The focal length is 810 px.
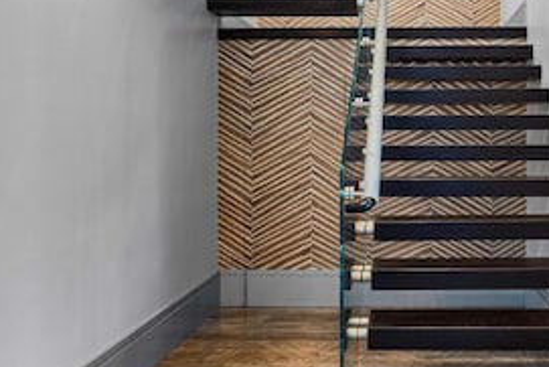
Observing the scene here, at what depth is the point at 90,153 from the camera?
4.06m

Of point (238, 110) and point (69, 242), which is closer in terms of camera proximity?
point (69, 242)

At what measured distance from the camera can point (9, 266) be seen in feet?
10.7

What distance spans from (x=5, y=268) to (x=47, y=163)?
54 cm

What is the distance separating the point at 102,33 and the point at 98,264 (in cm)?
113

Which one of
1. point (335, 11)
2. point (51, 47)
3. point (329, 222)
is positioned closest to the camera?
point (51, 47)

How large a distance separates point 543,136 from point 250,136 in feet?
8.02

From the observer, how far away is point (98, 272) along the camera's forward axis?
4161 millimetres

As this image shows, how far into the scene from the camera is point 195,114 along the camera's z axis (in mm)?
6014

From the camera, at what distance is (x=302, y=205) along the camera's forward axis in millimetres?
6710

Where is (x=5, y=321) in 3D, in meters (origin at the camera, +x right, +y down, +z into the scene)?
(-0.98, 0.51, 3.24)

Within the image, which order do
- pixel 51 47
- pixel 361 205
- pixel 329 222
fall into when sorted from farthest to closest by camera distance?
pixel 329 222, pixel 51 47, pixel 361 205

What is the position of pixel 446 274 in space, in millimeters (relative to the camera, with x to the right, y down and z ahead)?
(739, 392, 3446)

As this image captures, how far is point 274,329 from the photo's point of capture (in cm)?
591

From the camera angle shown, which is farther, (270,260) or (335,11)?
(270,260)

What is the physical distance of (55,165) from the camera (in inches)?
144

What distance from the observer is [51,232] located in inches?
143

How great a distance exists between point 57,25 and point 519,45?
11.1ft

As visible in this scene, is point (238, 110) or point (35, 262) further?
point (238, 110)

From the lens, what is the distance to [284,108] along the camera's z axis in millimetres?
6677

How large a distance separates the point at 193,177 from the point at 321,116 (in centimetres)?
126

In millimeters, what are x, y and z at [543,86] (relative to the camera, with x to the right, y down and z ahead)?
(1823, -658, 5303)

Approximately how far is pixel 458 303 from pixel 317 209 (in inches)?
56.2
